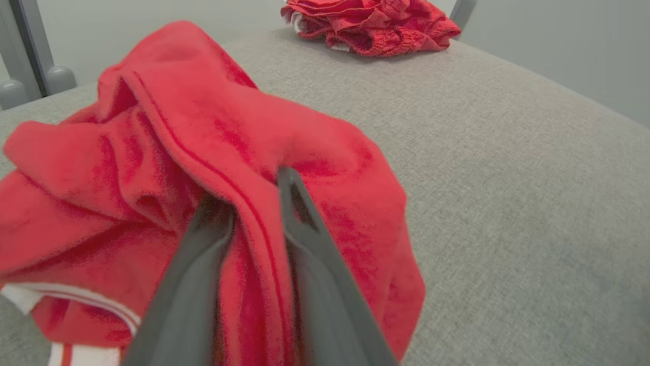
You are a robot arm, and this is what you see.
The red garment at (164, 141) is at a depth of 3.2 inches.
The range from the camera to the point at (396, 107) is 12.2 inches.
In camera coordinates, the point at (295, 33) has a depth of 16.0 inches.
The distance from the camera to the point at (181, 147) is 3.2 inches.
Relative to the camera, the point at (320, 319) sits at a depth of 2.5 inches.
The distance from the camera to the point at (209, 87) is 3.8 inches.
